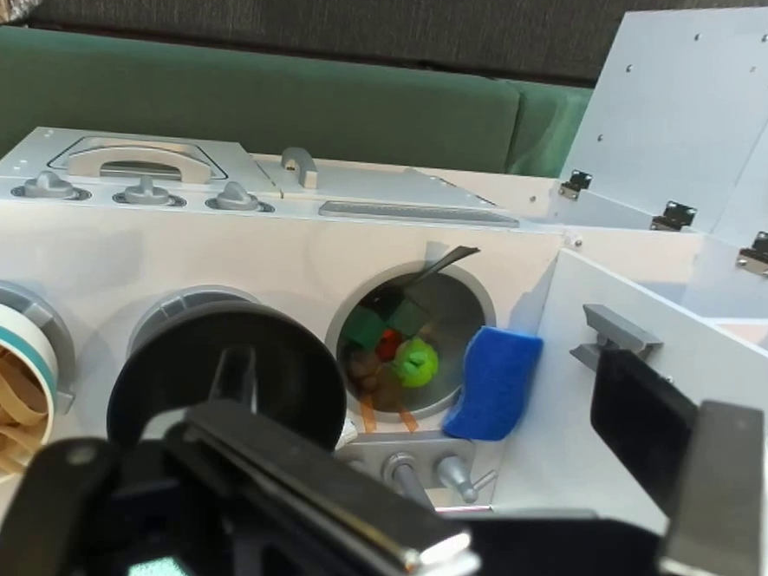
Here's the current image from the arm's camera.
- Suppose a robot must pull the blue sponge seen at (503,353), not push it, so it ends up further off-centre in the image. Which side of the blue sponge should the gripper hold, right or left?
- Right
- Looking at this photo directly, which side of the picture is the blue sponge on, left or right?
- Right
